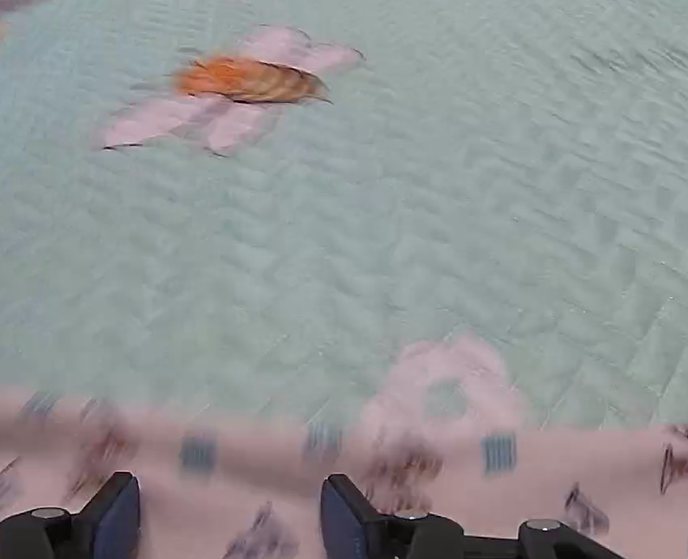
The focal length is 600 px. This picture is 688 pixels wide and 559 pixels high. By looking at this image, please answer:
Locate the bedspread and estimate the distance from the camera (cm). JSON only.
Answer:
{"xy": [314, 261], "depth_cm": 24.0}

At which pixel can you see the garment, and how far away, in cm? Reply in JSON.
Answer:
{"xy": [618, 490], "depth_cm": 13.9}

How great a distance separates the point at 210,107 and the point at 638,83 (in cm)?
27.0

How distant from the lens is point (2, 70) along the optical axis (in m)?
0.475

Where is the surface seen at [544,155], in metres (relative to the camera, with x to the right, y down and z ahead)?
(0.099, -0.061, 0.282)

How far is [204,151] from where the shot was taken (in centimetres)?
31.1

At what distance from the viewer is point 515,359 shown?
196 millimetres

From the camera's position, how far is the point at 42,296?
24.1cm

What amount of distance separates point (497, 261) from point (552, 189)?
0.057m

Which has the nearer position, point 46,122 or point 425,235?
point 425,235

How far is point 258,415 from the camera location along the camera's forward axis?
179 mm

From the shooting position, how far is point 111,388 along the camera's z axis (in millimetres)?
201

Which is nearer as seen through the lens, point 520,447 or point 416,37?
point 520,447

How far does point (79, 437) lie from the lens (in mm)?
155

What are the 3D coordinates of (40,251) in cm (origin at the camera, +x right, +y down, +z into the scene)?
(-14.5, -1.6, 26.5)

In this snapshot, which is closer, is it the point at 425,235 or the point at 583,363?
the point at 583,363

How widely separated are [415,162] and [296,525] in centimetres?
19.2

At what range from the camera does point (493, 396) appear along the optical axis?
0.612 feet

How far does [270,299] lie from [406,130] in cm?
13.2
